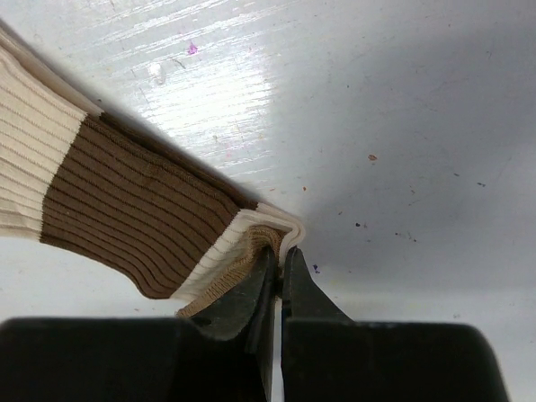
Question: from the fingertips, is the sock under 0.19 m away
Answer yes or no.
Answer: yes

